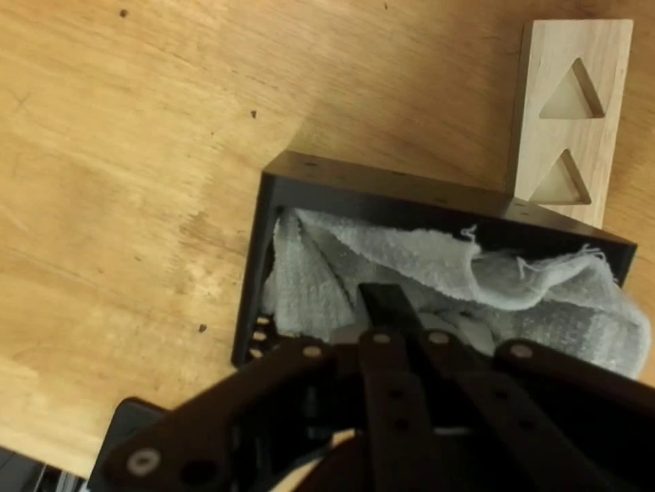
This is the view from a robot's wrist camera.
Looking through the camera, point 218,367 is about 33.6 cm away.
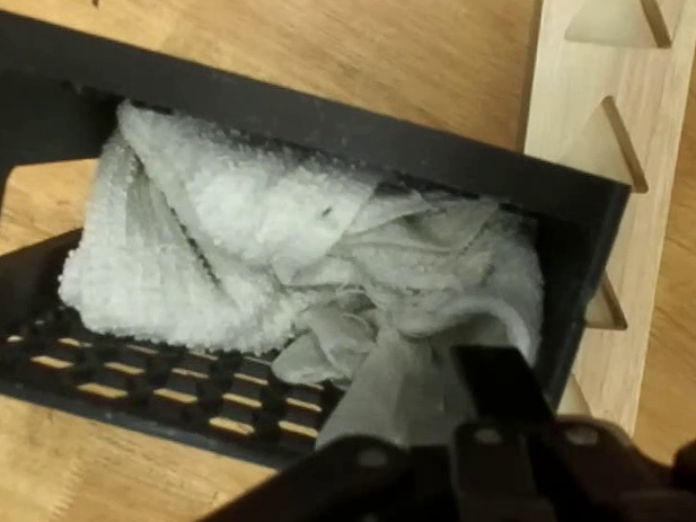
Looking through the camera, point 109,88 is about 15.9 cm away.
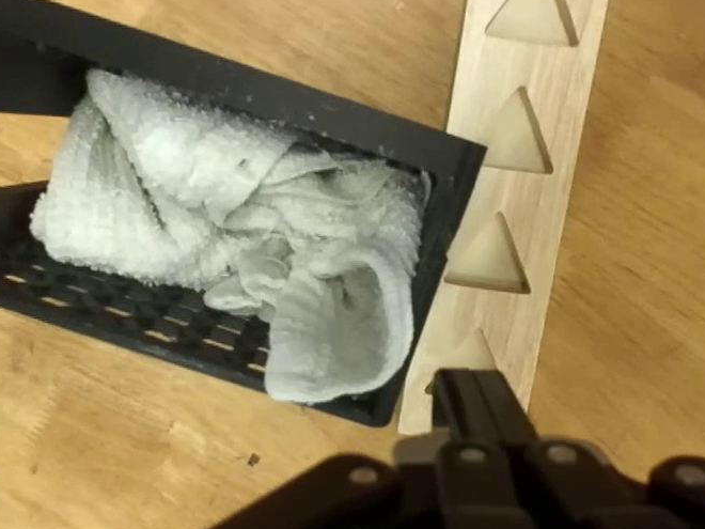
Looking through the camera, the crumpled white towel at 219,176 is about 21.7 cm away.
